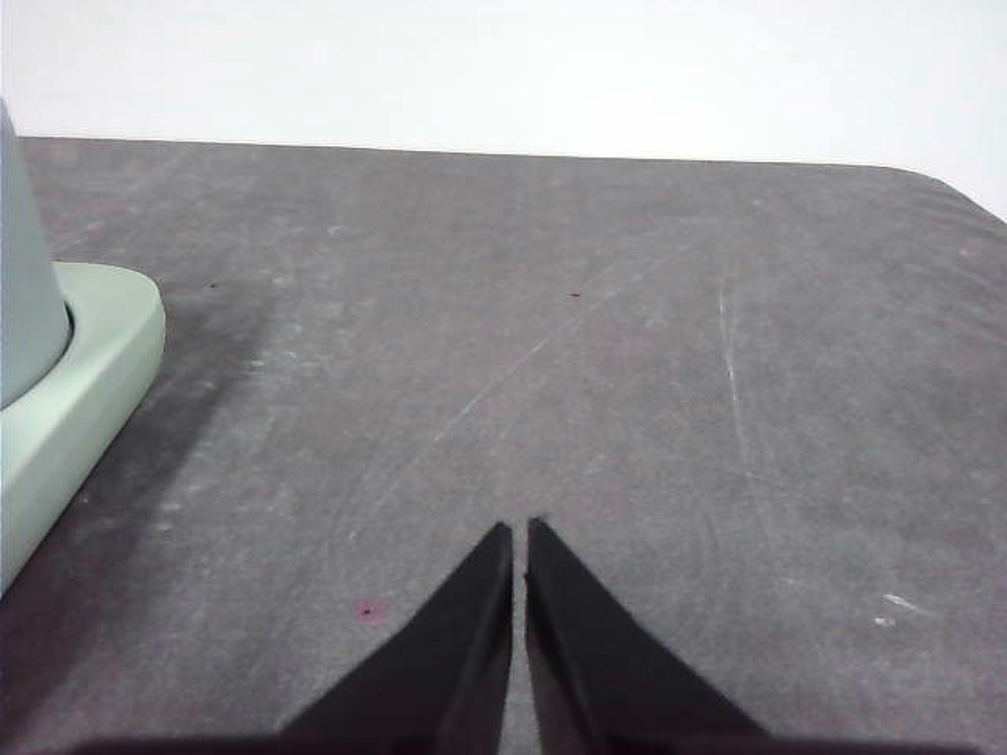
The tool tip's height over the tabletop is 4.5 inches.
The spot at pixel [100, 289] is 2.2 inches above the tabletop.
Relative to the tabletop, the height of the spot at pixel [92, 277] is 2.2 inches.
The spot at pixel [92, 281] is 2.2 inches above the tabletop.
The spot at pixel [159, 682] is 0.0 inches above the tabletop.
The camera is 8.2 inches above the tabletop.
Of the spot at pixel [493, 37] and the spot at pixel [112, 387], the spot at pixel [493, 37] is higher.
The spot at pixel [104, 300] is 2.1 inches above the tabletop.
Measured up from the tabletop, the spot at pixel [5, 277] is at 3.7 inches.
